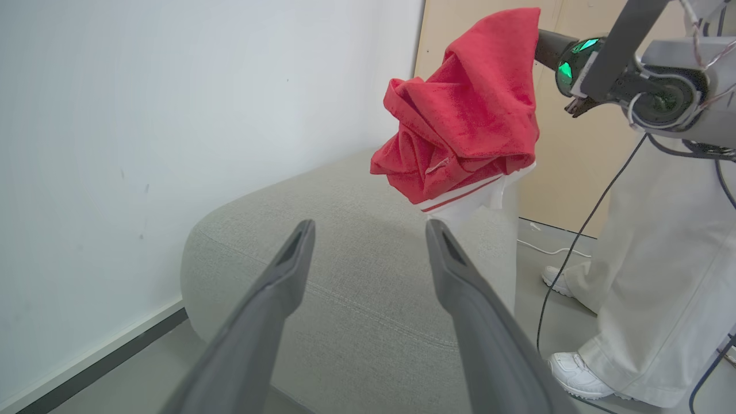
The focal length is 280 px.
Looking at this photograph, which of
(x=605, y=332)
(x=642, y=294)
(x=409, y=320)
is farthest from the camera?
(x=605, y=332)

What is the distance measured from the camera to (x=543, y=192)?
1.184 meters

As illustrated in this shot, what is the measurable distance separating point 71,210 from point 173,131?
21.3 cm

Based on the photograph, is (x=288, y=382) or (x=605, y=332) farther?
(x=605, y=332)

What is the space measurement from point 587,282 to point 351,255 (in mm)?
980

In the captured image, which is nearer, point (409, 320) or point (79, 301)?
point (409, 320)

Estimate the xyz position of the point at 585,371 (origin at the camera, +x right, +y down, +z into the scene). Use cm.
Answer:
(52.9, 37.9, 65.8)

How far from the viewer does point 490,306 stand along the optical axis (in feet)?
0.245

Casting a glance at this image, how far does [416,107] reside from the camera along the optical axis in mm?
249

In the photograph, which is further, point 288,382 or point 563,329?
point 563,329

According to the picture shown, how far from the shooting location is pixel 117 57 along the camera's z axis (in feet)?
1.335

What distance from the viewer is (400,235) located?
477mm

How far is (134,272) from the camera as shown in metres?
0.531

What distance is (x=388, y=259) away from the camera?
0.422 meters

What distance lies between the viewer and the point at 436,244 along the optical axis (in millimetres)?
100

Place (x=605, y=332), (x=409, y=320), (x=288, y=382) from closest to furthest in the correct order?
1. (x=409, y=320)
2. (x=288, y=382)
3. (x=605, y=332)

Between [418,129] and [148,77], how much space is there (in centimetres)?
49.5

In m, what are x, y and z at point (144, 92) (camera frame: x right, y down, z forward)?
(-0.389, -0.215, 0.456)

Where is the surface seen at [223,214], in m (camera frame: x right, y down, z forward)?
(-0.253, -0.006, 0.472)

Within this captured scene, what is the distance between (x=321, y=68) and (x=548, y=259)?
1.093 m

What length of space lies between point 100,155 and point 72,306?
0.876ft

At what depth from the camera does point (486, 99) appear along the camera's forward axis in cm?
21.7

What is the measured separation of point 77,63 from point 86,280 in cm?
35.3
